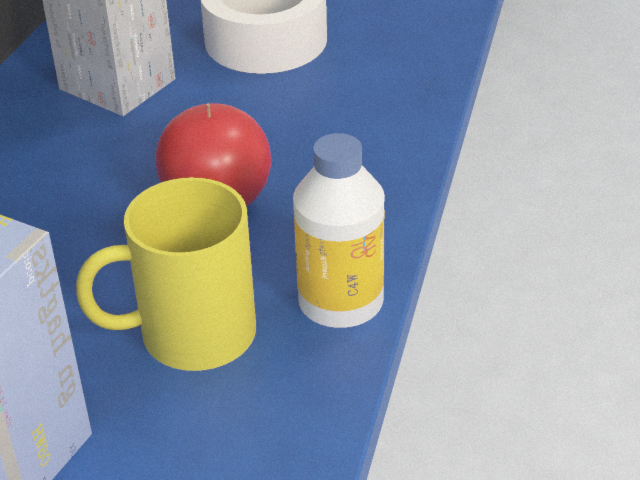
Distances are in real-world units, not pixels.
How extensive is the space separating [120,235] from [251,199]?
100mm

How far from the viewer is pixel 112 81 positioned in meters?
1.028

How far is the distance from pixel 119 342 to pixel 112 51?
0.269m

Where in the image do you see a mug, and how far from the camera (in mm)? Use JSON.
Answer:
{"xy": [183, 288], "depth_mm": 780}

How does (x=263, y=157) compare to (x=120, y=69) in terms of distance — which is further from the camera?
(x=120, y=69)

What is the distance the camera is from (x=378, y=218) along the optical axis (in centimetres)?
81.0

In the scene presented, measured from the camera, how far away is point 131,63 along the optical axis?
1029mm

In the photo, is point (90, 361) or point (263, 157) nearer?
point (90, 361)

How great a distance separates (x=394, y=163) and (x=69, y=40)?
28.2 cm

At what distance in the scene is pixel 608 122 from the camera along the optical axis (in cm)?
245.1

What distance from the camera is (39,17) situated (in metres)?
1.151

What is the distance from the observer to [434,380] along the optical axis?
6.407ft

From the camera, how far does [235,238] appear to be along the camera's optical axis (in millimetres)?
776

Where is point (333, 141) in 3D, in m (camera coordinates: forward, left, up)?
(0.797, -0.008, 0.061)

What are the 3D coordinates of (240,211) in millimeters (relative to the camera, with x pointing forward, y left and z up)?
(805, 50, 18)

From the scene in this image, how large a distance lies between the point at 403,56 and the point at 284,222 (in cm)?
24.2

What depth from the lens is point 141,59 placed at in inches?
40.87

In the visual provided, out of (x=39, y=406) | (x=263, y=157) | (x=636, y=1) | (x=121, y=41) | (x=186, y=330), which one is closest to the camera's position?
(x=39, y=406)
